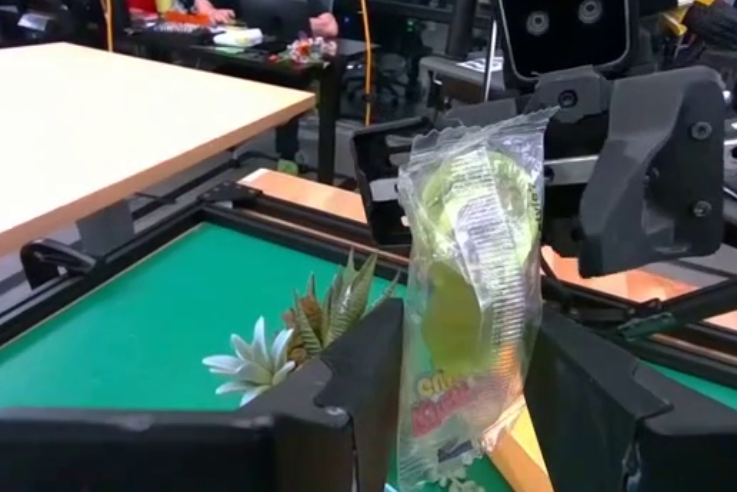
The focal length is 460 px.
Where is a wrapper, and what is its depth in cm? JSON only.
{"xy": [472, 175], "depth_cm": 9.9}
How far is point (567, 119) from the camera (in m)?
0.167
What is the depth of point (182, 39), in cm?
177.0
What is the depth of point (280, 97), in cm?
102.0
